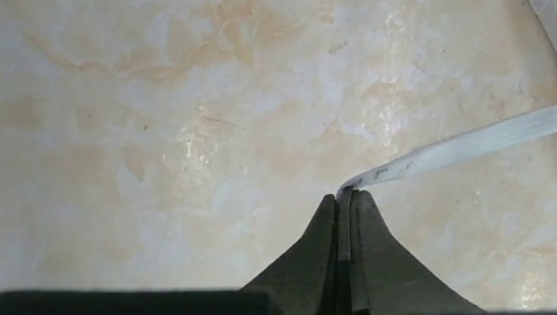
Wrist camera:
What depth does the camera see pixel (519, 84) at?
29.2 cm
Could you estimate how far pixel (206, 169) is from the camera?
28.0 cm
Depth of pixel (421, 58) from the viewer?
27.6 cm
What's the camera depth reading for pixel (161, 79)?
25.9 cm
